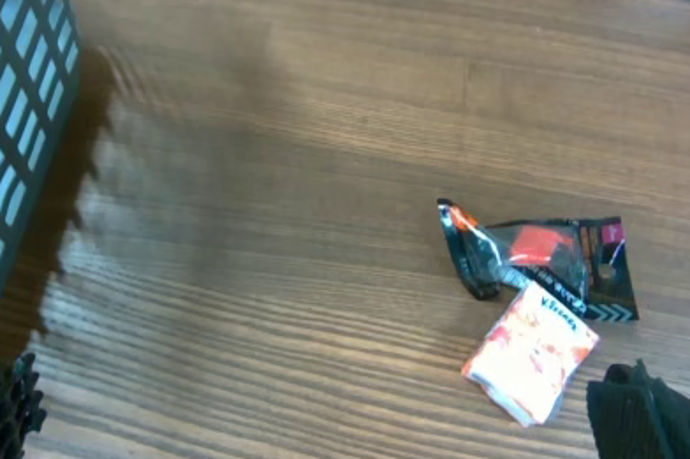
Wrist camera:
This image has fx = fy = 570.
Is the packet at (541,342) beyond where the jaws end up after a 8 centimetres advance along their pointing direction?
Yep.

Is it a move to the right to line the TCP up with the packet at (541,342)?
Yep.

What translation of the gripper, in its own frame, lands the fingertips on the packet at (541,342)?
Right: 13.9 centimetres, down: 16.1 centimetres, forward: 20.2 centimetres.

